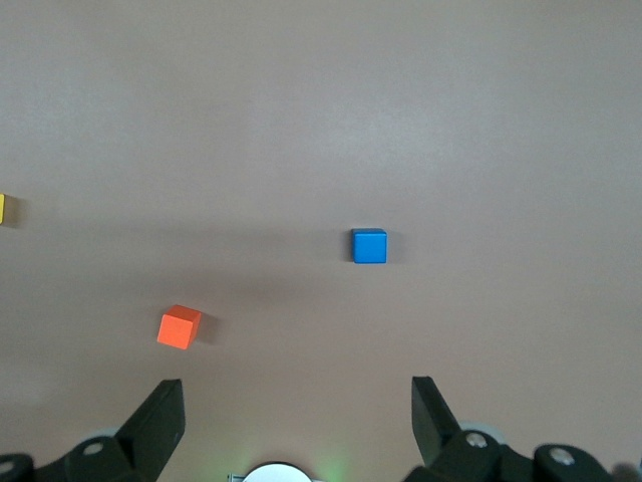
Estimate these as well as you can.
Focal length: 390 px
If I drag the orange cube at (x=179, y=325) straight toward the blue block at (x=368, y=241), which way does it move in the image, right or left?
Right.
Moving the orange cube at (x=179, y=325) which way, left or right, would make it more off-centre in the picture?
Left.
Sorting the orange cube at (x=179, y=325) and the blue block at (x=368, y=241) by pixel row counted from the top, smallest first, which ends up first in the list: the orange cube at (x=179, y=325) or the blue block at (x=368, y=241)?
The blue block.
